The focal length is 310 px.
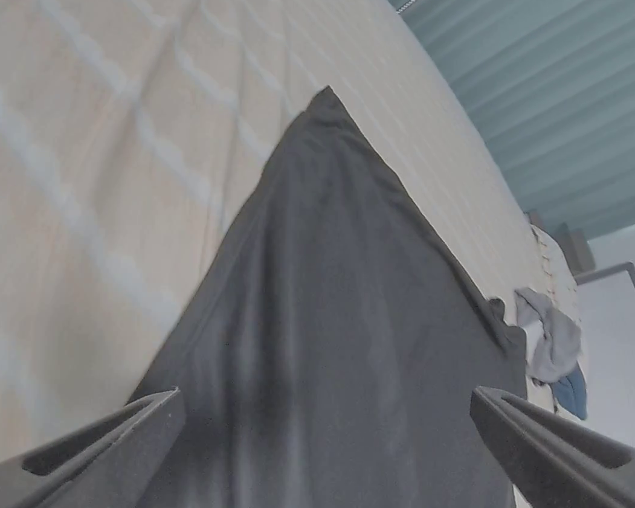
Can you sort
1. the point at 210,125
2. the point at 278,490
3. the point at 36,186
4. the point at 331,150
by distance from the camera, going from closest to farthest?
the point at 36,186
the point at 278,490
the point at 210,125
the point at 331,150

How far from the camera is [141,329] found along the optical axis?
14.8 cm

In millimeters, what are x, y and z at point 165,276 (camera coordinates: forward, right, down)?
(165, -85, 13)

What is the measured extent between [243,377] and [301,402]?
44 mm

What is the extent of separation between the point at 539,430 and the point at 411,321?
0.812 ft

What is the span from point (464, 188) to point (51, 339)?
2.365 ft

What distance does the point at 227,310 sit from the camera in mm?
177

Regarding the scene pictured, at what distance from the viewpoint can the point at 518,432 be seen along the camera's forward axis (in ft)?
0.211

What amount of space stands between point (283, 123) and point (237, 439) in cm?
25.4

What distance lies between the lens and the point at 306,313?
213 millimetres

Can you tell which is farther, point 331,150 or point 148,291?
point 331,150

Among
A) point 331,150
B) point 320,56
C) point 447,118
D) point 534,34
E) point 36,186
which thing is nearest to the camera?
point 36,186

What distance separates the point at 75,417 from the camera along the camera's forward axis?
0.111 metres

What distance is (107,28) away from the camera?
171 millimetres

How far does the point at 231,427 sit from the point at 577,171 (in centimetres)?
198.2

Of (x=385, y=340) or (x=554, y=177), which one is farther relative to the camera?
(x=554, y=177)

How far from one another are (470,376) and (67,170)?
0.451 metres

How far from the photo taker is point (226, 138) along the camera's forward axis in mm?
223

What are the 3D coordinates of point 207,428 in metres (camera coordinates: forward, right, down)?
(0.142, -0.056, 0.089)

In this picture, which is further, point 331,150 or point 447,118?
point 447,118

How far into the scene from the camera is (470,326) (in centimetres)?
40.9

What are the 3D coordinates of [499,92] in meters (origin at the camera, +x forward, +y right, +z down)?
(1.264, 0.876, -0.773)

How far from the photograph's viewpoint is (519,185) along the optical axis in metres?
1.568
